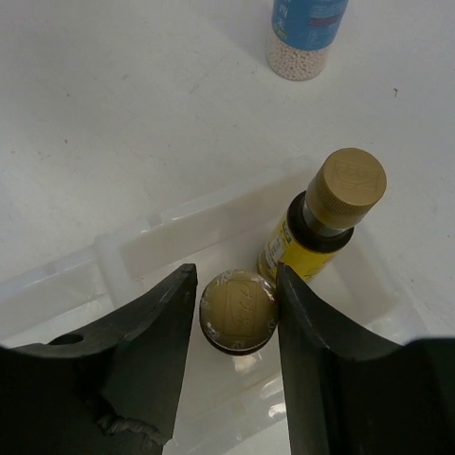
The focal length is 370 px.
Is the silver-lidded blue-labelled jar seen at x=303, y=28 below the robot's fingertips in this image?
no
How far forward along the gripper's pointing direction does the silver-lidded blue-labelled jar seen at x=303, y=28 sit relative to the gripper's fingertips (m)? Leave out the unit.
0.236
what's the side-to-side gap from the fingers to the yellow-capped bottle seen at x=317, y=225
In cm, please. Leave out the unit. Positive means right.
3.8
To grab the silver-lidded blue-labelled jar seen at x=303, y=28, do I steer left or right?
right
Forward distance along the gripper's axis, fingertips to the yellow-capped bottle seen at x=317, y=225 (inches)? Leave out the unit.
1.4
